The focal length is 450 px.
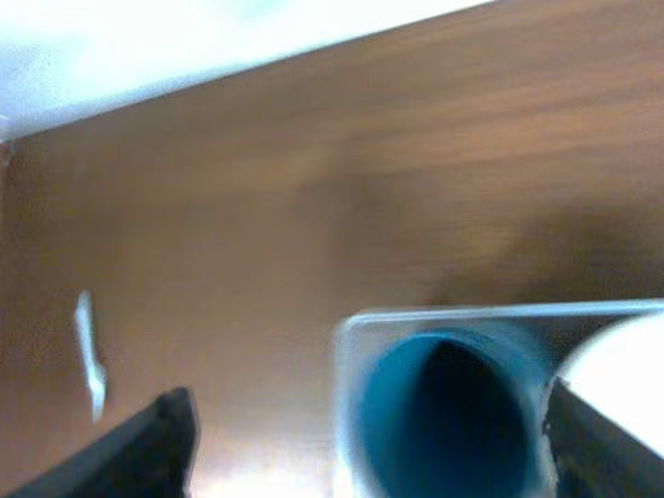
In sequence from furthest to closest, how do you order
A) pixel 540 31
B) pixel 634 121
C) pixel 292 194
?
pixel 292 194, pixel 540 31, pixel 634 121

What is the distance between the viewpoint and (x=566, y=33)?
14.55 inches

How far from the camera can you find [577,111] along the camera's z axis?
35.9cm

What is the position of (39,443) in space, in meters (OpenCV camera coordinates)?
(-0.423, 0.282, 0.670)

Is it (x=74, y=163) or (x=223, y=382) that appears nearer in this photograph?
(x=223, y=382)

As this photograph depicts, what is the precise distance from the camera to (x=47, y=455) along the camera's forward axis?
65.9 cm

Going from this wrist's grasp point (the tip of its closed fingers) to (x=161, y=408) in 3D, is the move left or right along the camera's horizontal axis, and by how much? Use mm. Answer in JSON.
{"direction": "left", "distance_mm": 36}

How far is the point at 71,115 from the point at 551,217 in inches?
27.41

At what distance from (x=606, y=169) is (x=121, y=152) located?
1.967ft

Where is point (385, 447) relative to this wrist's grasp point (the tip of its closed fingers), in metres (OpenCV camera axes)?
(0.022, 0.067, 0.134)

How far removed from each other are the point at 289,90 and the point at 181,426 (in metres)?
0.470

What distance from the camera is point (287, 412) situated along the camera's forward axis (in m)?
0.470

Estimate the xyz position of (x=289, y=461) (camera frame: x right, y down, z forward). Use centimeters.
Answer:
(-4.3, 21.8, 46.3)

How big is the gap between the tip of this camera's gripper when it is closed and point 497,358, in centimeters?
11.8

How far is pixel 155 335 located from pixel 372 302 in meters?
0.301

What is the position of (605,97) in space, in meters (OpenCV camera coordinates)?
(0.222, -0.123, 0.350)

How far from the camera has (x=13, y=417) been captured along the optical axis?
709mm

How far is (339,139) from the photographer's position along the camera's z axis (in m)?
0.470

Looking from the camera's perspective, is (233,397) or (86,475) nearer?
(86,475)

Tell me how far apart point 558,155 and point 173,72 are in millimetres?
460

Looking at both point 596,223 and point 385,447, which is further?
point 596,223

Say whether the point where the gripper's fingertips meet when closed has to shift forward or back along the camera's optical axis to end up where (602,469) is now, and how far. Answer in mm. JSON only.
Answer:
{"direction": "back", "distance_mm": 25}

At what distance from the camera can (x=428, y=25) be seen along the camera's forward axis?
434mm

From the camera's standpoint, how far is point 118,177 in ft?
2.106

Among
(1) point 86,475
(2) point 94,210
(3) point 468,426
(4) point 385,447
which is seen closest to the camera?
(1) point 86,475

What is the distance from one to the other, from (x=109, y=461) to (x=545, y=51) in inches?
16.89

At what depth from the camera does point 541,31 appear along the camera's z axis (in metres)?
0.380
